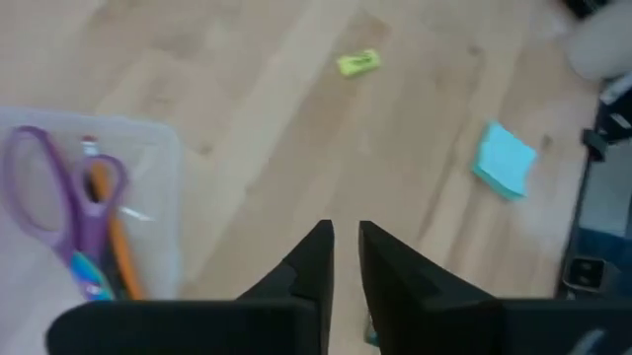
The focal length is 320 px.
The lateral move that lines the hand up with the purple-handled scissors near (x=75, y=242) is 18.3 cm to the left.
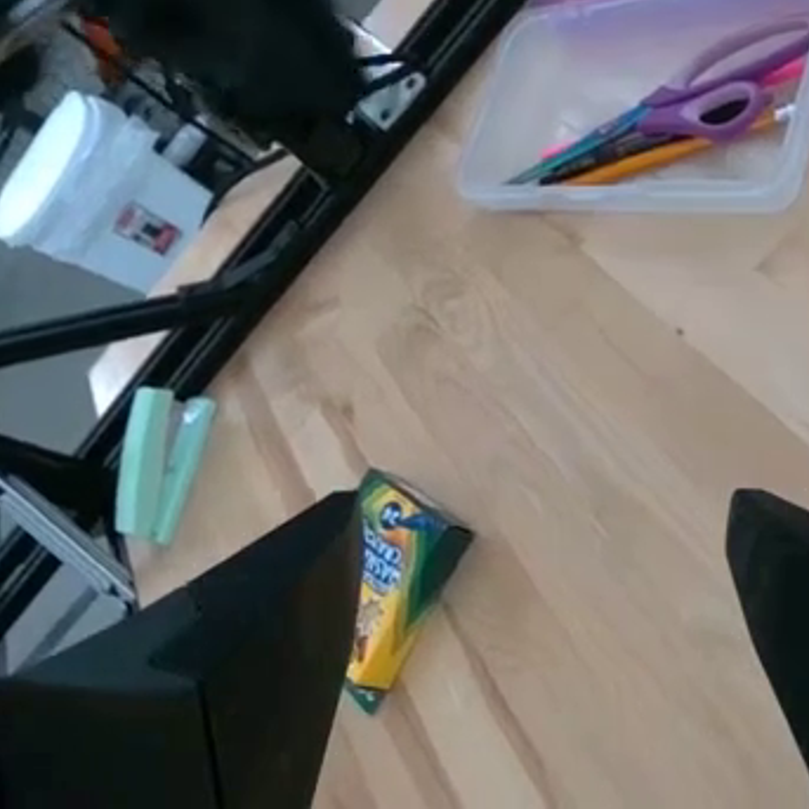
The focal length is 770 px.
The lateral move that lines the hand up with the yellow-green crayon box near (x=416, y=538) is 4.0 cm to the left.
